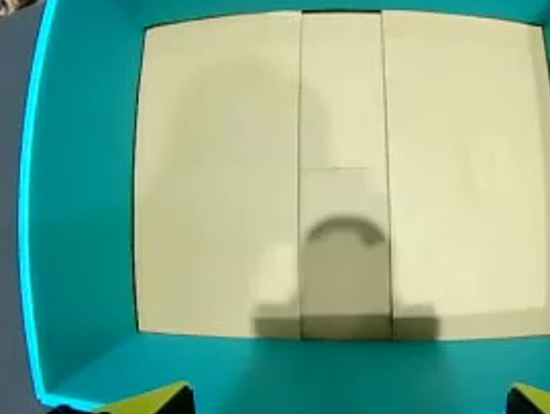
The straight-line distance between the surface at (363,296) and the surface at (225,245) is 11.4 centimeters.
The surface at (363,296) appears at a camera distance of 31.5 centimeters.
The estimated distance from the surface at (269,410) to the surface at (479,331) is 18.5 centimeters.
The 3D distance between the surface at (90,160) and the surface at (386,202) comes to 22.3 centimeters.
